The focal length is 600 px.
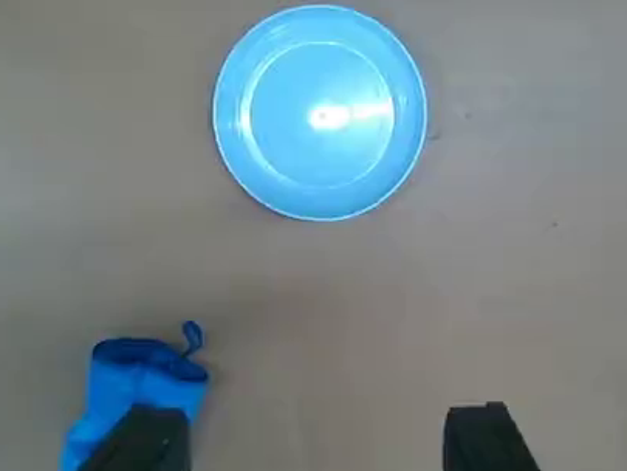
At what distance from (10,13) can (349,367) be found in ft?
1.55

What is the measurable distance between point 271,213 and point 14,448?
1.187 feet

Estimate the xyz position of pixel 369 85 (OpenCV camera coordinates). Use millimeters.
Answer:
(54, -143, 568)

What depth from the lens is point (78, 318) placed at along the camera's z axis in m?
0.62

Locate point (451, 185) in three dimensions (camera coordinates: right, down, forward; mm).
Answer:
(136, -50, 584)

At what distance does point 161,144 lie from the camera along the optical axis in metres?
0.59

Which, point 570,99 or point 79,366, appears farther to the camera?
point 79,366

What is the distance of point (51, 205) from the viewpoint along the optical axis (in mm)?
601

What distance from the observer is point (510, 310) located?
0.60 m

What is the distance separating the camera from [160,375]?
0.58 m

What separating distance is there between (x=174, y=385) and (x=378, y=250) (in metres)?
0.23

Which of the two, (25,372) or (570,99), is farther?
(25,372)

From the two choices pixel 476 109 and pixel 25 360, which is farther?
pixel 25 360

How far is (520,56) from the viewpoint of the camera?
564 mm

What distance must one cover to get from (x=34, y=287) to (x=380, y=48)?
1.346ft

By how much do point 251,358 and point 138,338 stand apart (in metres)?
0.12

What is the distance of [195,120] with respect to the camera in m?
0.58

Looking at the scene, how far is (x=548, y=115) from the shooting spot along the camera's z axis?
571 millimetres

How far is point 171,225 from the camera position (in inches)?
23.59

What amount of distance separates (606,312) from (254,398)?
372 millimetres

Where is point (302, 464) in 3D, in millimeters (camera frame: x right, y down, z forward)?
(-11, 238, 628)
